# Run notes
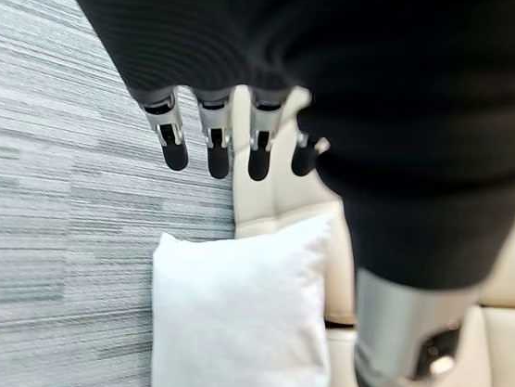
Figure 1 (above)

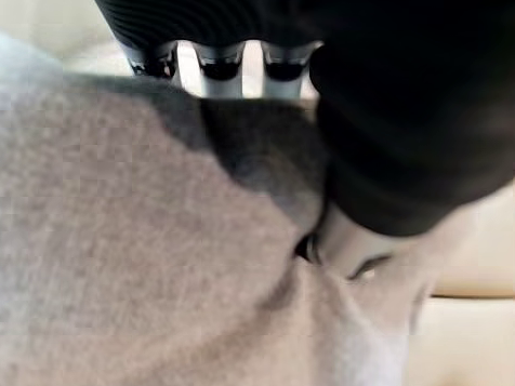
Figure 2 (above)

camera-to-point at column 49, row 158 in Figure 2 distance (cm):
9
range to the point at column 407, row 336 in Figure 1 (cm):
6
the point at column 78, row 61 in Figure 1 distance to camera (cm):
66
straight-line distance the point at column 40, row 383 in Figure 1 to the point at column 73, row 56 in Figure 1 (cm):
65
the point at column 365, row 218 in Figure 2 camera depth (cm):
8
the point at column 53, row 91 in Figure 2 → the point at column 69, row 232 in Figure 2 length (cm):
4
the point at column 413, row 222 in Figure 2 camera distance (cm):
8
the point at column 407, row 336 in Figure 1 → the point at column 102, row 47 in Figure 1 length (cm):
82
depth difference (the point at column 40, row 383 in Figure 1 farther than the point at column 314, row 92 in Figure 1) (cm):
42
